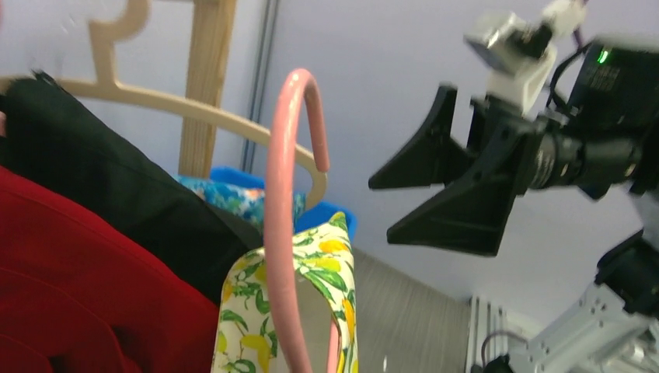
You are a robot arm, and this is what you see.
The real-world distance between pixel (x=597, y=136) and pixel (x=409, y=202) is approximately 58.5 cm.
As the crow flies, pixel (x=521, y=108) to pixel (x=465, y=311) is 54.0 cm.
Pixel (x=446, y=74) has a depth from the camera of 74.5 cm.
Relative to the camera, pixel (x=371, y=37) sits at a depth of 76.6 cm.
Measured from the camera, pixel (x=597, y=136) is 25.4 cm away.
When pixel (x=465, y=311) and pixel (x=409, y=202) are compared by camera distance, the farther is pixel (x=409, y=202).
